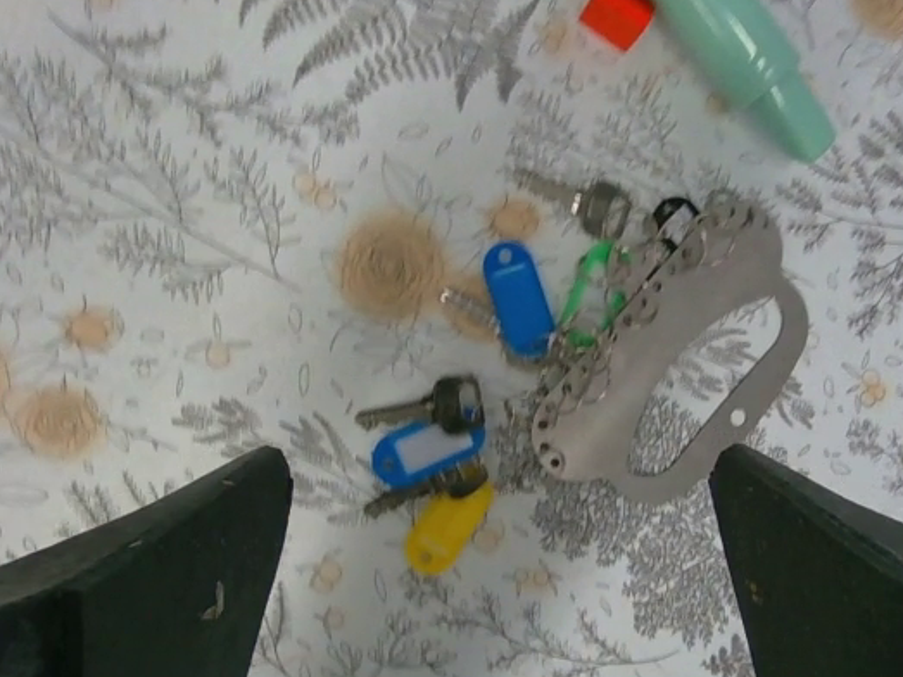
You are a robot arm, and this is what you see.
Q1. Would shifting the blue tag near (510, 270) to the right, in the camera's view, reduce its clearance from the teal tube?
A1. yes

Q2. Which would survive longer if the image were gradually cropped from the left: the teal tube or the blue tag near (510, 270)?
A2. the teal tube

